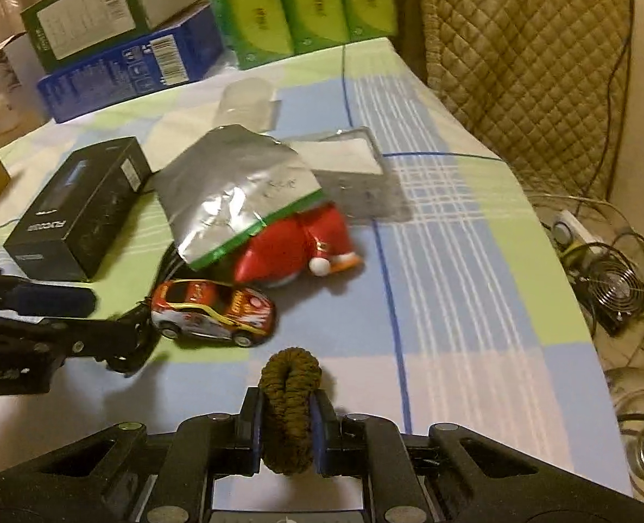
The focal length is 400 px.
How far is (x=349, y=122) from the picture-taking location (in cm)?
35.2

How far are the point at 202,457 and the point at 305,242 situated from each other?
0.151 meters

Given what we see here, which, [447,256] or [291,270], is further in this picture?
[447,256]

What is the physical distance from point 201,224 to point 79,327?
81 mm

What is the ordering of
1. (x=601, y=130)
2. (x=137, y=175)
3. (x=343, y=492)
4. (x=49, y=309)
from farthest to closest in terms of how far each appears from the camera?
1. (x=601, y=130)
2. (x=137, y=175)
3. (x=49, y=309)
4. (x=343, y=492)

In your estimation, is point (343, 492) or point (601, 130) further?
point (601, 130)

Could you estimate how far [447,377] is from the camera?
0.175 metres

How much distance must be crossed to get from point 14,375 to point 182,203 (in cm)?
13.8

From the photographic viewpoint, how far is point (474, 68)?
1.881 feet

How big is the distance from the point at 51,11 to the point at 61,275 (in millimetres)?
452

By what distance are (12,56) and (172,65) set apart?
0.328 m

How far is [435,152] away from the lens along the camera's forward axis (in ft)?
0.997

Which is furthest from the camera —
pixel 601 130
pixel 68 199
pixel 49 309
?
pixel 601 130

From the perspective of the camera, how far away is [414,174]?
289mm

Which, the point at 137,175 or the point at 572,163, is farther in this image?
the point at 572,163

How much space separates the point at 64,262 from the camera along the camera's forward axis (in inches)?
9.92

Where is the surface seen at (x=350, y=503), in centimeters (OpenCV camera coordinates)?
(1.3, 9.5, 14.0)

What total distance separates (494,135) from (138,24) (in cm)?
60.2

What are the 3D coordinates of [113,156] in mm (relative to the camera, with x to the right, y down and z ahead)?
(-172, -93, 301)

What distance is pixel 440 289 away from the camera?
214mm

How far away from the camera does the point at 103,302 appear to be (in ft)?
0.808

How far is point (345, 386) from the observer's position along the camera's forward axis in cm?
18.0

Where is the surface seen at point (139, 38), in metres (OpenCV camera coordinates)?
(-0.245, -0.320, 0.464)
